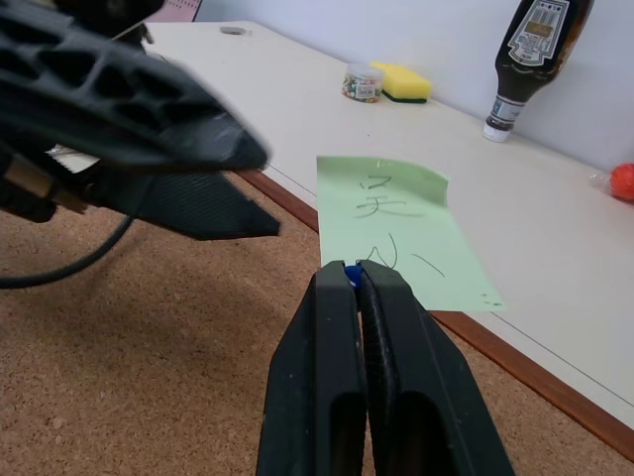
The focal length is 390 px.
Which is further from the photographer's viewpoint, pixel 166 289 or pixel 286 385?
pixel 166 289

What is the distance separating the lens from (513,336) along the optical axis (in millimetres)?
248

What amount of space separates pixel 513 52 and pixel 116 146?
53.7 cm

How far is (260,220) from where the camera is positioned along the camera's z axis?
0.508 ft

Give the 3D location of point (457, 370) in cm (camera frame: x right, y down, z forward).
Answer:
(2.5, 2.2, 6.5)

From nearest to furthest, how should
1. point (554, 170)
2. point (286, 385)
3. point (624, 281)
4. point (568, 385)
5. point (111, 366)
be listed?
point (286, 385) < point (111, 366) < point (568, 385) < point (624, 281) < point (554, 170)

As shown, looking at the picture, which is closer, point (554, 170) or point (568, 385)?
point (568, 385)

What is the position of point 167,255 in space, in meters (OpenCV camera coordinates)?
(-0.085, 0.009, 0.233)

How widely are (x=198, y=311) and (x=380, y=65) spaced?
0.575 m

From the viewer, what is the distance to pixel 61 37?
0.089m

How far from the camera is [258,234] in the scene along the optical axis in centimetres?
15.7

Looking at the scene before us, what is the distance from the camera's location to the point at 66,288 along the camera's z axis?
0.660 ft

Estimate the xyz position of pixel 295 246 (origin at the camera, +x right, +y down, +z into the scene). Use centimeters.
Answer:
(-0.9, 0.5, 26.2)

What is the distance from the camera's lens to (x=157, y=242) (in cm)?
24.0

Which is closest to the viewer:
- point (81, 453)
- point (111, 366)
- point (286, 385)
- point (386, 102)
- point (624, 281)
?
point (286, 385)

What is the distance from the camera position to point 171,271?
22.3 cm

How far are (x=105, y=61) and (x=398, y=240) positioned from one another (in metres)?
0.115

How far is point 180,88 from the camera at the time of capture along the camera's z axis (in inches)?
3.75

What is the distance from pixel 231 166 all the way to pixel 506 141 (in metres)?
0.557

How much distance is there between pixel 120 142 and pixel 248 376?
12.2cm

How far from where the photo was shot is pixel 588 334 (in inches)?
10.35

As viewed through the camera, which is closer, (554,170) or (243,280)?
(243,280)
